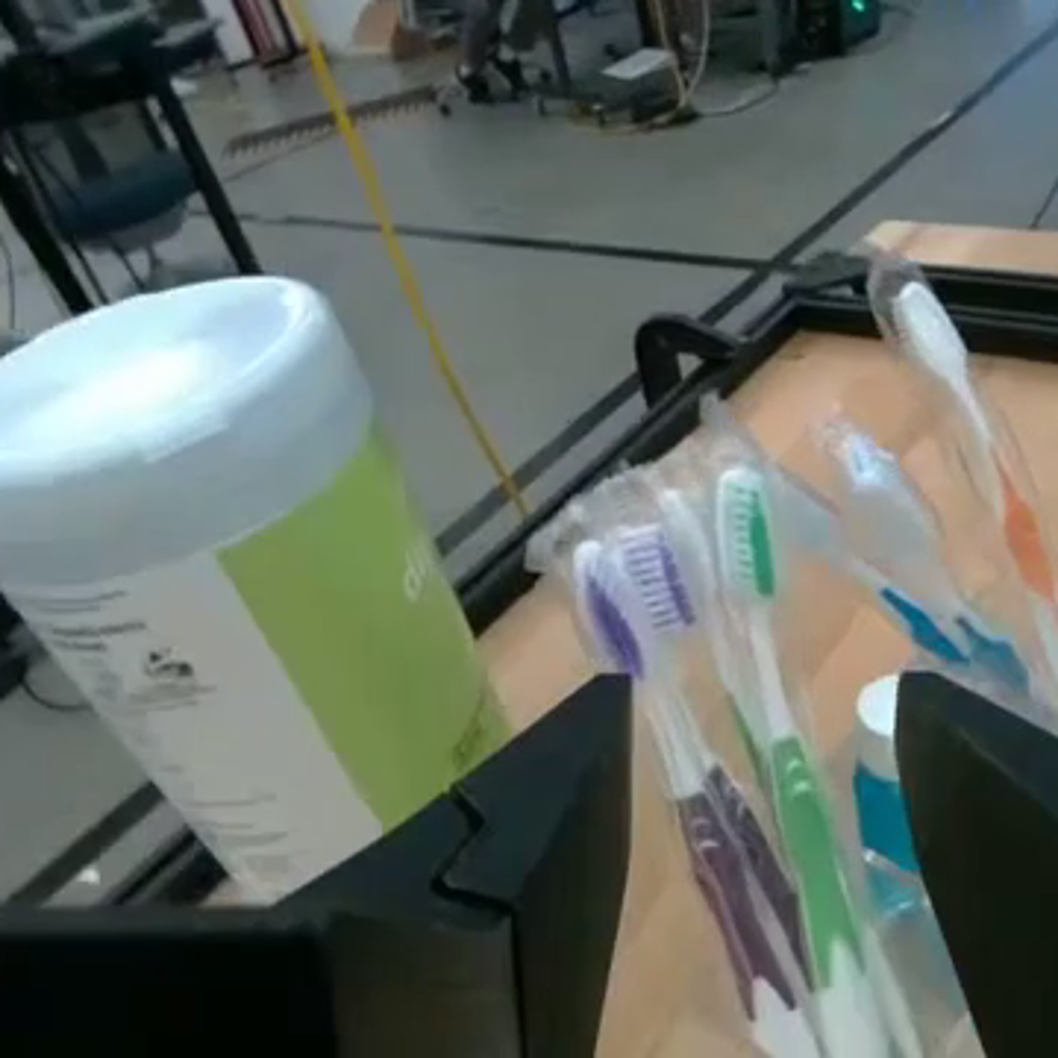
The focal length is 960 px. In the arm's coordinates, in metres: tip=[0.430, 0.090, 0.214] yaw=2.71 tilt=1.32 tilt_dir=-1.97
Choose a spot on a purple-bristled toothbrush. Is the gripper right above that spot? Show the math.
Purple-bristled toothbrush: at (615, 601)
Going straight down, the gripper lands: below the image
Gap right in the image ≈ -0.029 m
Gap up in the image ≈ 0.075 m
Image right, in the arm's axes = (cos(yaw), sin(yaw)) = (cos(2.71), sin(2.71)) = (-0.908, 0.418)
Image up, in the arm's axes = (-sin(yaw), cos(yaw)) = (-0.418, -0.908)
Move = gap right * image right + gap up * image up = -0.029 * (-0.908, 0.418) + 0.075 * (-0.418, -0.908) = (-0.005, -0.080) m
Goal = tip + move = (0.430, 0.090) + (-0.005, -0.080) = (0.425, 0.010) m
Distance to move = sqrt((-0.005)^2 + (-0.080)^2) = 0.080 m
Lined up (within 0.02 m)? 0.080 >= 0.02, so no
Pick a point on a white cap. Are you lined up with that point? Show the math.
White cap: at (151, 430)
Going straight down, the gripper lands: below the image
Gap right in the image ≈ -0.125 m
Gap up in the image ≈ 0.104 m
Image right, in the arm's axes = (cos(yaw), sin(yaw)) = (cos(2.71), sin(2.71)) = (-0.908, 0.418)
Image up, in the arm's axes = (-sin(yaw), cos(yaw)) = (-0.418, -0.908)
Move = gap right * image right + gap up * image up = -0.125 * (-0.908, 0.418) + 0.104 * (-0.418, -0.908) = (0.070, -0.147) m
Goal = tip + move = (0.430, 0.090) + (0.070, -0.147) = (0.500, -0.057) m
Distance to move = sqrt(0.070^2 + (-0.147)^2) = 0.163 m
Lined up (within 0.02 m)? 0.163 >= 0.02, so no
